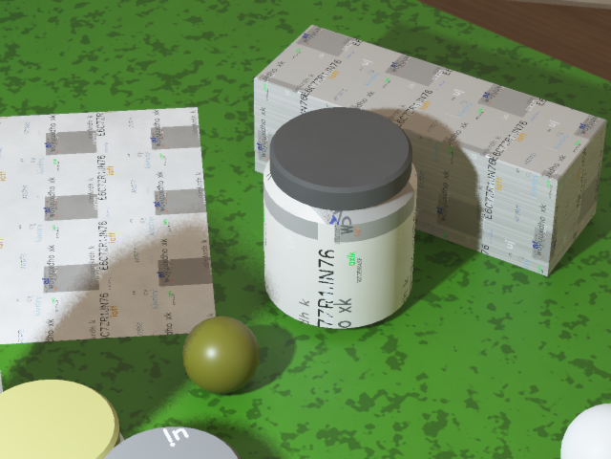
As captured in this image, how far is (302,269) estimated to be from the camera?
3.380 feet

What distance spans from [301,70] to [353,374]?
0.198 meters

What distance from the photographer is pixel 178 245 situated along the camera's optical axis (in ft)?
3.649

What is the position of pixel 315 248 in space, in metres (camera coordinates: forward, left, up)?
(1.017, -0.005, -0.010)

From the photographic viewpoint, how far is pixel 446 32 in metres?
1.286

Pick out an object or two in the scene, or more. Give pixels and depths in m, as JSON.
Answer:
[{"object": "box", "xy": [463, 141], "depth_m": 1.078}]

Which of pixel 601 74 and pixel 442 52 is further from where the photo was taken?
pixel 601 74

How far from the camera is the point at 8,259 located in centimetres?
110.1

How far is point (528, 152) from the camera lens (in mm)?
1070

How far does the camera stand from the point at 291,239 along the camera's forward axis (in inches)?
40.25

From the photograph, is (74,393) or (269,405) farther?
(269,405)

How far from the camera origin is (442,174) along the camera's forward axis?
109.0 cm

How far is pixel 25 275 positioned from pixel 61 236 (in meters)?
0.039

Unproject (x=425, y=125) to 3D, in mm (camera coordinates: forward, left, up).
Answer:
(1089, -67, 58)

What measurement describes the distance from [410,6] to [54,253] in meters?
0.338

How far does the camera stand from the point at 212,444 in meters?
0.814

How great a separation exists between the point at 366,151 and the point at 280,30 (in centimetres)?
28.6

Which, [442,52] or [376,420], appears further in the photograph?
[442,52]
